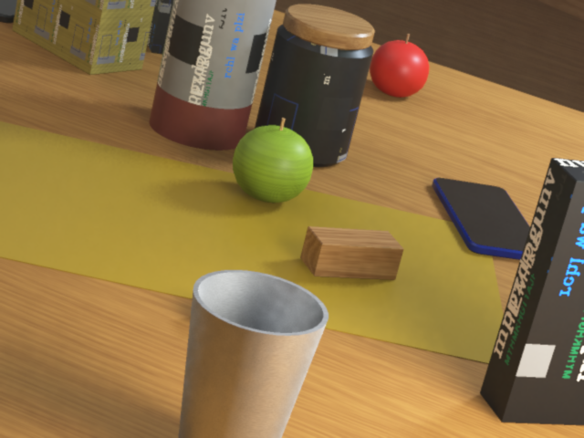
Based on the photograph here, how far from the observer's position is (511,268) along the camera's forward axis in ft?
4.650

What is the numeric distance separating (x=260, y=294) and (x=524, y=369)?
21.8 centimetres

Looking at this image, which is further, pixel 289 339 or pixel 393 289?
pixel 393 289

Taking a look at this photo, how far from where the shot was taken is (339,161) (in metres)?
1.542

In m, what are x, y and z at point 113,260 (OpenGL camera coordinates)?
(-0.132, -0.031, -1.257)

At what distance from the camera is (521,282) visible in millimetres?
1149

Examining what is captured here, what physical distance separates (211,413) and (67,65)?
0.721 meters

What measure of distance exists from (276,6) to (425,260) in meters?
3.277

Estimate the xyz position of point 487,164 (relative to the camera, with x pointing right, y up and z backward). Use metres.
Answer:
(0.189, 0.052, -1.646)

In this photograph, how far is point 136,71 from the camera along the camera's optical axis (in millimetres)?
1665

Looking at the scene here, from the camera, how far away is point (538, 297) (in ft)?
3.692

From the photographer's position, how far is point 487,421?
1.158 meters

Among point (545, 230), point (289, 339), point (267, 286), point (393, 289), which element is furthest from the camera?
point (393, 289)

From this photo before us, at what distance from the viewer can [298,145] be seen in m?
1.405

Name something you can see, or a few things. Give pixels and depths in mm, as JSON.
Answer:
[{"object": "phone", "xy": [484, 217], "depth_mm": 1486}]

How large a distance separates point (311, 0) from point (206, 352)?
12.595 feet

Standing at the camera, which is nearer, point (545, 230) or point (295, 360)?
point (295, 360)

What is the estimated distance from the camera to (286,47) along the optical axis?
1.498 m
